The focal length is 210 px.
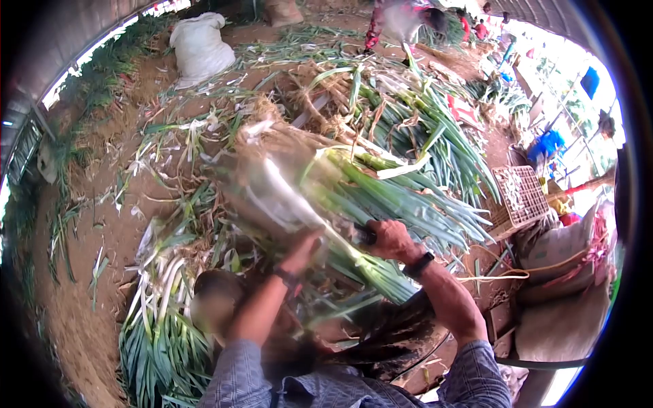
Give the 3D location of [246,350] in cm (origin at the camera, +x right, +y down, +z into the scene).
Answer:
(-11.1, 25.8, 26.4)

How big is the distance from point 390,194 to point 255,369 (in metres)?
0.522

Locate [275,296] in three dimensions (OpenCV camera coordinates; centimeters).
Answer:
(-8.2, 22.1, 41.6)

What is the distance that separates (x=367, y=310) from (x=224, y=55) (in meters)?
2.138

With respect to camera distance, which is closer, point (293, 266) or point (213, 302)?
point (213, 302)

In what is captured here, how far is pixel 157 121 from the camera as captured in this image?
1.209 metres

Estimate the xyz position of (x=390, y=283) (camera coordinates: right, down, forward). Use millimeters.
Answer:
(227, 257, 542)

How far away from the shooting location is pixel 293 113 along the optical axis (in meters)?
1.259

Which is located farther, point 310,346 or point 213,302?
point 310,346

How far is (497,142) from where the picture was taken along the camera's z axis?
45.46 inches

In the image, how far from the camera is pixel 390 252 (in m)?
0.414

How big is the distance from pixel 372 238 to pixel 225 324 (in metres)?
0.371

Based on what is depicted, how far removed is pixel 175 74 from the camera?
1378mm

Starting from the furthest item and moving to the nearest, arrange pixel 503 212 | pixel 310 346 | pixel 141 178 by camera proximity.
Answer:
pixel 141 178 > pixel 503 212 > pixel 310 346

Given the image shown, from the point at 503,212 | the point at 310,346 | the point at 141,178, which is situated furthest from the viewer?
the point at 141,178

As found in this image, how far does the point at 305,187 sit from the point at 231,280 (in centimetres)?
35.3

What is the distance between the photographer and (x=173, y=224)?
0.894 m

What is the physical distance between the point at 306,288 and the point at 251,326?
1.606ft

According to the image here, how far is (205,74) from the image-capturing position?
4.531 ft

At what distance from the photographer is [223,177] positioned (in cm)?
105.2

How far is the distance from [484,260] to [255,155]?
119.8 centimetres

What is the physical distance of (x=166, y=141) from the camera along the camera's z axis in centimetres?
114.6

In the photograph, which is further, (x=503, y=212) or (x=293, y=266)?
(x=503, y=212)
